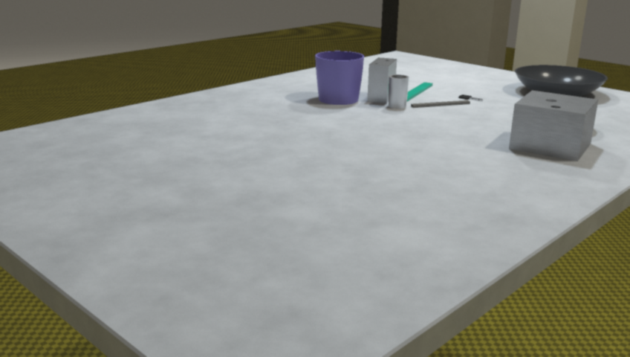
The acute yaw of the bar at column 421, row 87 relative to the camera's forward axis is 28°.
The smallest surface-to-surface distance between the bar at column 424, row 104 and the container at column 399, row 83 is 8 mm.
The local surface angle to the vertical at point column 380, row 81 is 0°.
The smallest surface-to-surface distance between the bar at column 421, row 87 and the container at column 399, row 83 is 9 mm.
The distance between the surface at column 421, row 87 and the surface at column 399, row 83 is 145 mm.
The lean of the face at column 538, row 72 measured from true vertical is 40°.
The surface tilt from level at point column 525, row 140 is 90°.
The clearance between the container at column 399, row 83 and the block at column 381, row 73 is 7 mm.
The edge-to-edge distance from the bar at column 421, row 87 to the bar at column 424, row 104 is 20 mm.
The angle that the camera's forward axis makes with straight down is 68°.
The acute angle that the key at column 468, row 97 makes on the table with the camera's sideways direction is 36°.
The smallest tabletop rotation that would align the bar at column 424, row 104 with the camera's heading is 74°.
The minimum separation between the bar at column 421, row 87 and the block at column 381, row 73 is 11 mm.
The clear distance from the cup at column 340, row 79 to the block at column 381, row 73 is 9 mm.
